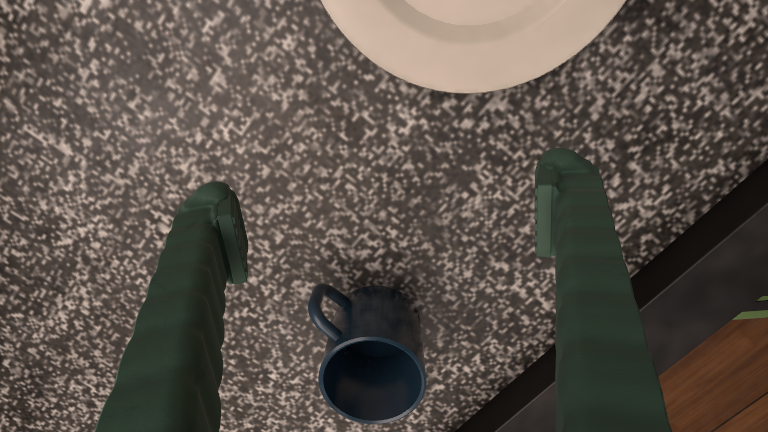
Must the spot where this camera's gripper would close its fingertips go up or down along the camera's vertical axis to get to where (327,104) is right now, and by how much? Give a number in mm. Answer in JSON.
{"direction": "up", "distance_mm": 88}

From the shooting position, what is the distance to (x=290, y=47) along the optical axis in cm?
38.4

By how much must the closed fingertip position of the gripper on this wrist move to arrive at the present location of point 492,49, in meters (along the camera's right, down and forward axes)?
(0.083, -0.124, 0.133)

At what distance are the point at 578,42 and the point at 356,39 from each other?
17.1 cm

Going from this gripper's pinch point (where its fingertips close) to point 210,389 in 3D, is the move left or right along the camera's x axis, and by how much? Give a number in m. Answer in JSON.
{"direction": "left", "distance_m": 0.044}

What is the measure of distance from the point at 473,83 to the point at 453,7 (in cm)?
6.0

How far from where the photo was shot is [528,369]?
48.7cm

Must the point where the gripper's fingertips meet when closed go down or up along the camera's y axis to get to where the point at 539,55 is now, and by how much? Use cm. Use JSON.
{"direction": "up", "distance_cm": 11.9}

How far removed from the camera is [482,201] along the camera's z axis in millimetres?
426

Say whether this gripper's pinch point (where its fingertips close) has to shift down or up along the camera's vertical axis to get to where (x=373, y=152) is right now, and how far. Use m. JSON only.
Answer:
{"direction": "up", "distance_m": 0.050}

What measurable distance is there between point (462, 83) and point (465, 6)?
0.189 feet

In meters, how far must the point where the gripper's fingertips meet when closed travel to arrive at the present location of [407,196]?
0.19

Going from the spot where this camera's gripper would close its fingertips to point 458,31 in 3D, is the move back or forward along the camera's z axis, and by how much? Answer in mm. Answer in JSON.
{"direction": "forward", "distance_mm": 134}

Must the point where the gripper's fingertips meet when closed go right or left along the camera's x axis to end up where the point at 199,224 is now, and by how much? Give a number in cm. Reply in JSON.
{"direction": "left", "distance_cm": 7.7}

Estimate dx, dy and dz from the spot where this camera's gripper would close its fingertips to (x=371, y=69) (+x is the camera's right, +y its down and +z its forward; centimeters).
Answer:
(-1.2, -11.5, 15.4)

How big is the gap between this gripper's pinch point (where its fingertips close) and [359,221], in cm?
20.5

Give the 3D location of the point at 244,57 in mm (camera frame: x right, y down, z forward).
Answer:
(-115, -130, 388)

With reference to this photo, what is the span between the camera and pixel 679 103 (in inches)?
15.35

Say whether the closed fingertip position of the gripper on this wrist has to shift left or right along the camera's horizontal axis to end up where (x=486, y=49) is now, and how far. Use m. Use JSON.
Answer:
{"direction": "right", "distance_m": 0.078}

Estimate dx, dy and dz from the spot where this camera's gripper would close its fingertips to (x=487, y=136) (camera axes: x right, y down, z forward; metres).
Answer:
(0.088, -0.062, 0.171)
